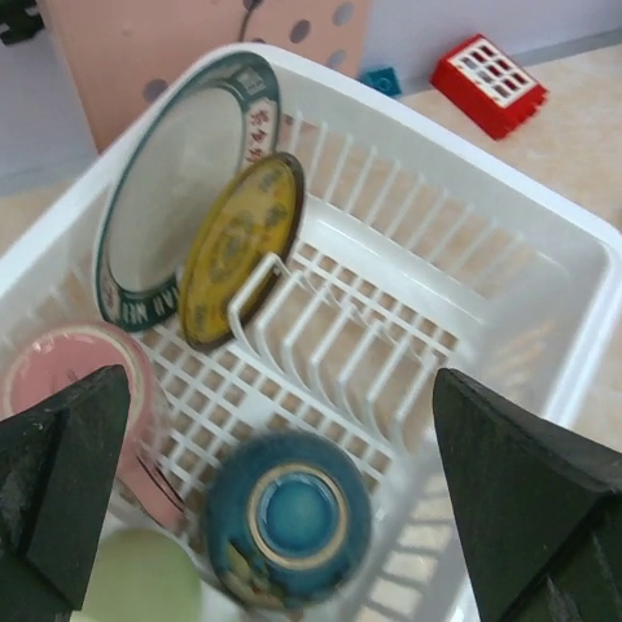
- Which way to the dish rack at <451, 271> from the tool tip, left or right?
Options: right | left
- right
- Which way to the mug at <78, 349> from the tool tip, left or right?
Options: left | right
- left
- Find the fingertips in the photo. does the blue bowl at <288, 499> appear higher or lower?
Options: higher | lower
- lower
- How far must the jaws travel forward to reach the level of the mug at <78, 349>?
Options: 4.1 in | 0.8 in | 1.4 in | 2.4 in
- 4.1 in
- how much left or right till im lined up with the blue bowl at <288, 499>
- right: 0.3 in
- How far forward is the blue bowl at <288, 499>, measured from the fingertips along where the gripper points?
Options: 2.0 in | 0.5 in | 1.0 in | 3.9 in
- 2.0 in
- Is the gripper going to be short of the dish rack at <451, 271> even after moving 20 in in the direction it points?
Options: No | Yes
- No
